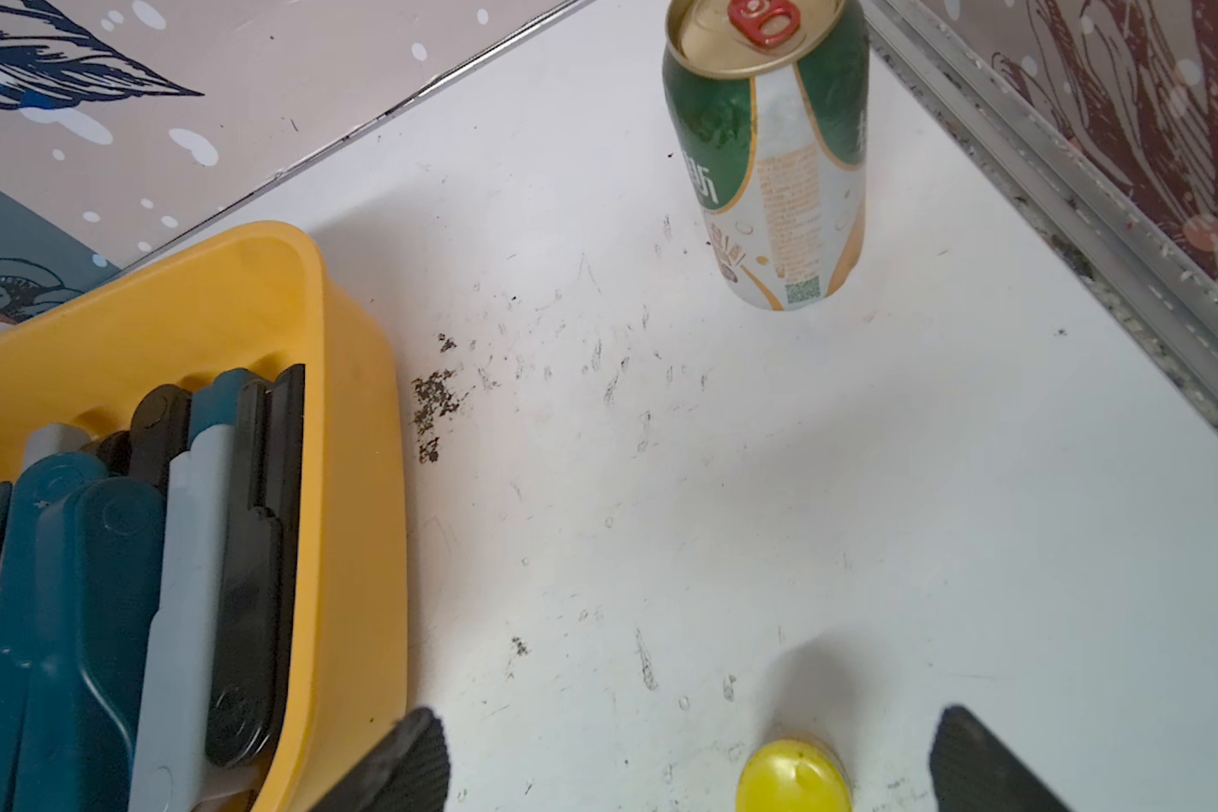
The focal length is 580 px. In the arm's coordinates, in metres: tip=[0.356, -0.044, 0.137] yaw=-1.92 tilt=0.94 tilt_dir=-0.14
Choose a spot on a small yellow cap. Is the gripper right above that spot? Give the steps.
Small yellow cap: pixel (795, 809)
Where the gripper would land: (784, 721)
Error right in the image ≈ 0.006 m
Error up in the image ≈ -0.019 m
Image right, in the arm's axes = (cos(yaw), sin(yaw)) = (cos(-1.92), sin(-1.92)) = (-0.342, -0.940)
Image up, in the arm's axes = (-sin(yaw), cos(yaw)) = (0.940, -0.342)
Move = error right × image right + error up × image up = 0.006 × (-0.342, -0.940) + (-0.019) × (0.940, -0.342) = (-0.020, 0.001) m
Target = tip + move = (0.356, -0.044) + (-0.020, 0.001) = (0.336, -0.043) m
Length of the move = √((-0.020)² + 0.001²) = 0.02002 m
Lined up (within 0.02 m)? 0.02002 ≥ 0.02, so no
